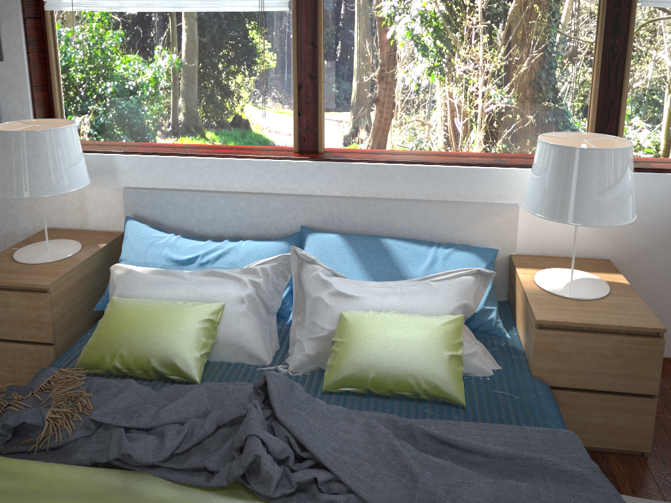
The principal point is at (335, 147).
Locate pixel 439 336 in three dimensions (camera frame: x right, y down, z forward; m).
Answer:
(0.35, 0.64, 1.94)

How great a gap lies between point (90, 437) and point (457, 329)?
1200 mm

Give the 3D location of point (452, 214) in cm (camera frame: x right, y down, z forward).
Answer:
(53, 30, 258)

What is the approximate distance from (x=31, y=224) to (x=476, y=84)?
234 cm

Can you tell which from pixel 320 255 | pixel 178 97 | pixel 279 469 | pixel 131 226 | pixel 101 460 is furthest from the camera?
pixel 178 97

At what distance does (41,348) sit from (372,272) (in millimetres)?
1386

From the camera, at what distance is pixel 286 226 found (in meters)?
2.70

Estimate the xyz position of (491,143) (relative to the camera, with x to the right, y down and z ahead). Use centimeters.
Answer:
(73, -2, 266)

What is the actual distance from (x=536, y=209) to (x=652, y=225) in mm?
725

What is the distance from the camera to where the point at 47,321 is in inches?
90.3

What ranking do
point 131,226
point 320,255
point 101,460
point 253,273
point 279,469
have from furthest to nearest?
1. point 131,226
2. point 320,255
3. point 253,273
4. point 101,460
5. point 279,469

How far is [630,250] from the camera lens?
99.6 inches

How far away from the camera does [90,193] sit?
2863 mm

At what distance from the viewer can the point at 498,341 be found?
2.26 m

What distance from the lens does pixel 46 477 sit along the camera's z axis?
1.48 meters

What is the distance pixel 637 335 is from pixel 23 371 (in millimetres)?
2384

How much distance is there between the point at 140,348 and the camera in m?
1.99

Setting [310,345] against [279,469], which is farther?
[310,345]

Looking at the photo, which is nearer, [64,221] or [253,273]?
[253,273]

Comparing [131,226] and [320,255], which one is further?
[131,226]

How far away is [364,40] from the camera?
8.70 ft

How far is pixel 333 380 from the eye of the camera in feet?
6.26

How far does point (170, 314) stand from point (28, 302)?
663 millimetres
